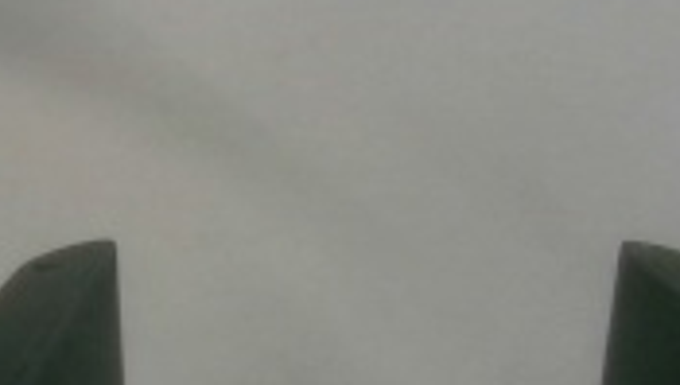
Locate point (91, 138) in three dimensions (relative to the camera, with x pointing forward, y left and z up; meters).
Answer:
(0.187, 0.056, 0.012)

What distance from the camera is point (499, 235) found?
16.6cm

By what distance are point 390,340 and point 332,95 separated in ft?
0.210

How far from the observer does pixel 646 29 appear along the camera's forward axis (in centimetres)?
20.1

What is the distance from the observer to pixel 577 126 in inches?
7.21

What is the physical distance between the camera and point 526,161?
0.177m

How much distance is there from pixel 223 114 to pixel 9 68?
0.057 m

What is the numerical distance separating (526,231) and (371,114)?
0.044 metres

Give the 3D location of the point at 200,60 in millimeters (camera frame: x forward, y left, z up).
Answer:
(202, 34, 31)

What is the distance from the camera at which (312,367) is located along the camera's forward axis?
149 mm

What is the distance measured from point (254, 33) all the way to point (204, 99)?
2.5cm

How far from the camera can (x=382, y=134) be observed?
0.605 ft

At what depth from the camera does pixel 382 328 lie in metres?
0.154

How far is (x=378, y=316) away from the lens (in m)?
0.155

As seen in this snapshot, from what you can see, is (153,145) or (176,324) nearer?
(176,324)

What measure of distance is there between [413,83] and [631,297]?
108 millimetres

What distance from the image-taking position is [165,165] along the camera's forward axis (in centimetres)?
18.1

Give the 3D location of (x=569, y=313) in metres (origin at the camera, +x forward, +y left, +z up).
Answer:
(0.154, -0.041, -0.022)
